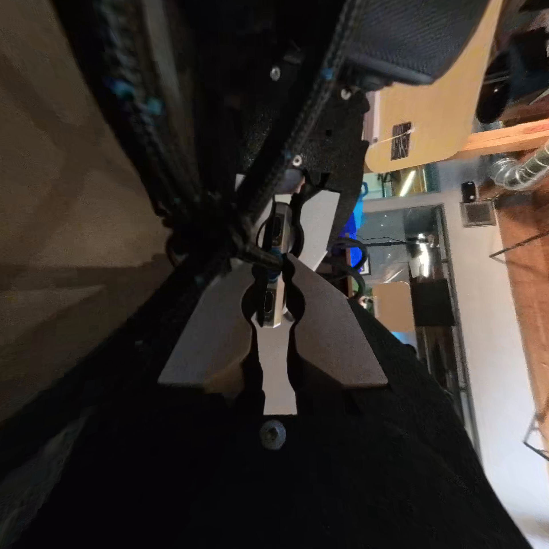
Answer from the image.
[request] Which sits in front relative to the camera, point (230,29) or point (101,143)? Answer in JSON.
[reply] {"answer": "point (101,143)"}
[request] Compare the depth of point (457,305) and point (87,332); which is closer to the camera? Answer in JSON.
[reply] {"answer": "point (87,332)"}
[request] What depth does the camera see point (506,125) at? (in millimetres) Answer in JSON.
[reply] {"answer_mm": 2741}
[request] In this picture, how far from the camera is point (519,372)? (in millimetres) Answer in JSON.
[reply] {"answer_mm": 3000}
